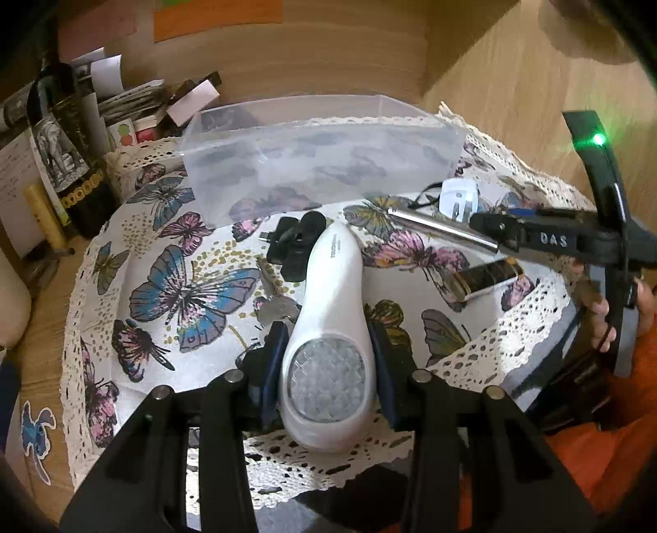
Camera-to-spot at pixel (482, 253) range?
By my estimate, the spot at pixel (482, 253) is 18.9 cm from the camera.
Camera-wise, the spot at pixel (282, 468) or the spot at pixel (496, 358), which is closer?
Weighing the spot at pixel (282, 468) against the spot at pixel (496, 358) for camera distance, the nearer is the spot at pixel (282, 468).
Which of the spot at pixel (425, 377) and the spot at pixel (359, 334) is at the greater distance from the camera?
Depth comparison of the spot at pixel (425, 377) and the spot at pixel (359, 334): the farther is the spot at pixel (359, 334).
